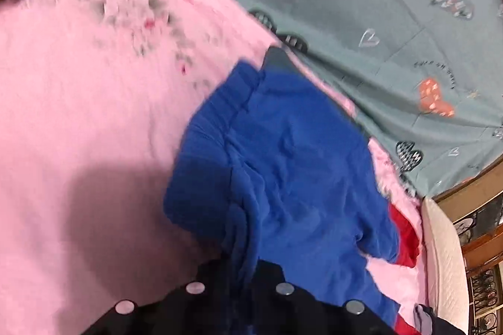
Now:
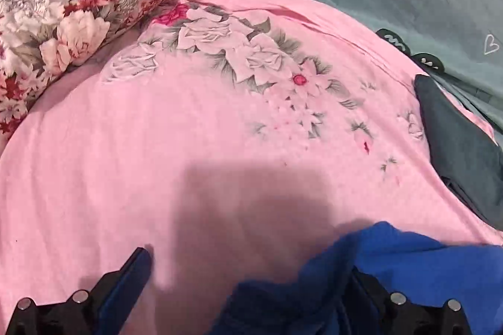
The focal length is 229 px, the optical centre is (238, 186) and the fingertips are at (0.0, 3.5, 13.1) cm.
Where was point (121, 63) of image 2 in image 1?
out of view
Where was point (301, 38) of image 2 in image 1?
[170, 0]
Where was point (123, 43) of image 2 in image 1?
out of view
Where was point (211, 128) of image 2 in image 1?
[71, 39]
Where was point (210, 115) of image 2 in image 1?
[74, 32]
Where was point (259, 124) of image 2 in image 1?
[103, 42]
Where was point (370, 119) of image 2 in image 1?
[197, 57]
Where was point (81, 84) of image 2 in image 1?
[2, 11]
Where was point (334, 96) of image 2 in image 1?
[172, 38]
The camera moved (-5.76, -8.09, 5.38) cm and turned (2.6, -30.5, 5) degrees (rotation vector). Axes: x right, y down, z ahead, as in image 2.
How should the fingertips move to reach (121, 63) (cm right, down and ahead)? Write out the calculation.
In image 1: out of view, so can't triangulate
Depth ≈ 18.2 cm
Right of the camera ≈ -11.7 cm
Down from the camera ≈ -12.3 cm
Offset = (right, down, depth) − fingertips = (-11.7, -12.3, 18.2) − (0.0, 3.5, 13.1) = (-11.7, -15.8, 5.1) cm
Between the fingers? no
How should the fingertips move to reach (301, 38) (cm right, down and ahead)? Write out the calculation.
In image 1: (170, 0)
Lens distortion: too large to triangulate
Depth ≈ 23.5 cm
Right of the camera ≈ 7.9 cm
Down from the camera ≈ -18.5 cm
Offset = (right, down, depth) − fingertips = (7.9, -18.5, 23.5) − (0.0, 3.5, 13.1) = (7.9, -22.0, 10.4) cm
Between the fingers? no
